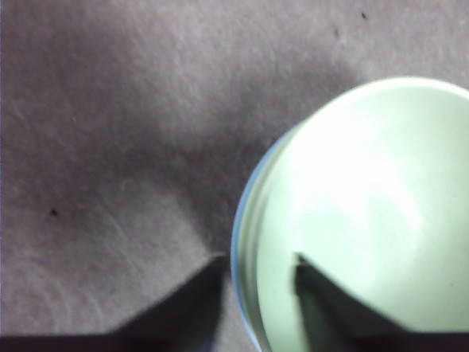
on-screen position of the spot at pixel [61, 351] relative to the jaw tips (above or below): below
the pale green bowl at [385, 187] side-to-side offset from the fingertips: 69 millimeters to the right
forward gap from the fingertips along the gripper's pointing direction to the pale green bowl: 72 millimeters
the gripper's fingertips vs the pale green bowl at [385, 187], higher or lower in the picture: lower
